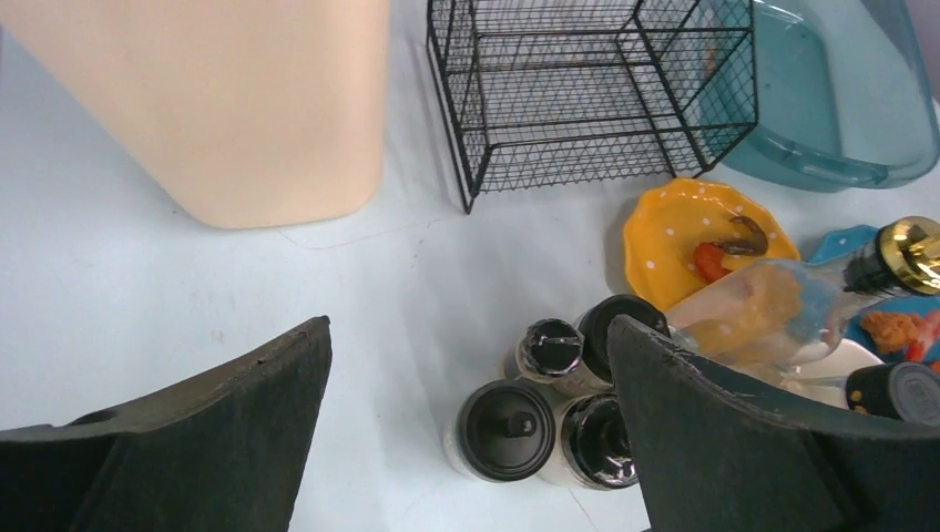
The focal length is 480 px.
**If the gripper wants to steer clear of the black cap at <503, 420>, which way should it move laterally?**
left

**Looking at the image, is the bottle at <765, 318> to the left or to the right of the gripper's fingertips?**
right

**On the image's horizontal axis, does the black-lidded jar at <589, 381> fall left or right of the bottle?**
left

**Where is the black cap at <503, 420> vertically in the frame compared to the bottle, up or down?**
down

